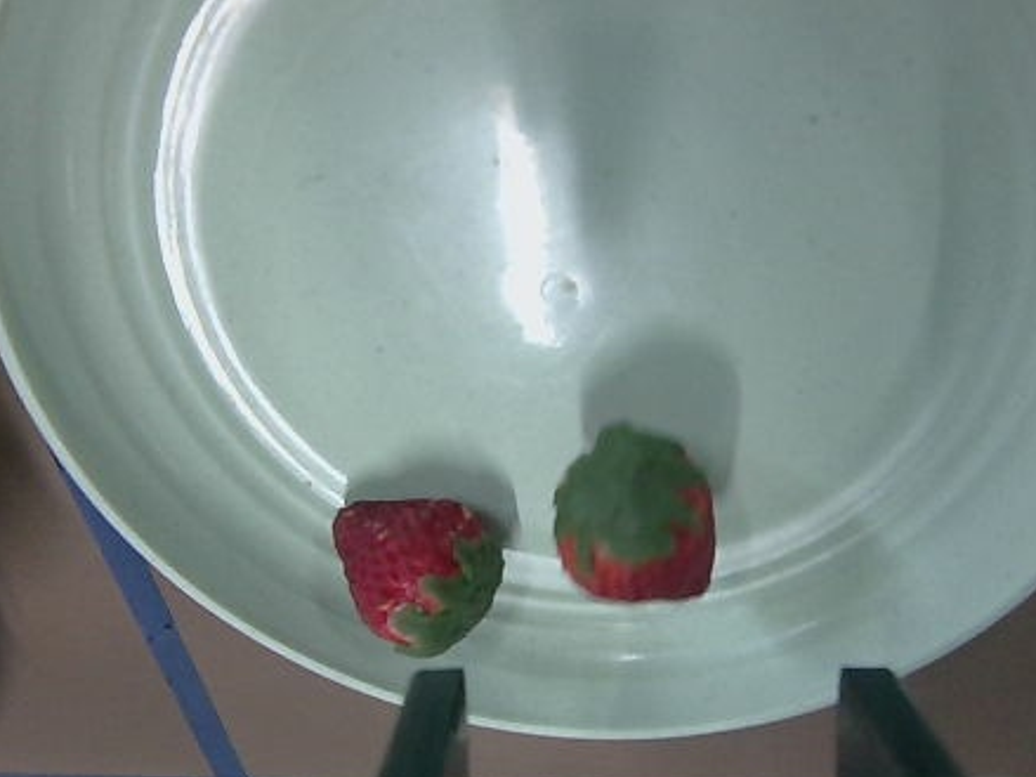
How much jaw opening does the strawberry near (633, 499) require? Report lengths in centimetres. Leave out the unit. 3
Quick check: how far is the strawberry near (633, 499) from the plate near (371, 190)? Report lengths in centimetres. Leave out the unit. 7
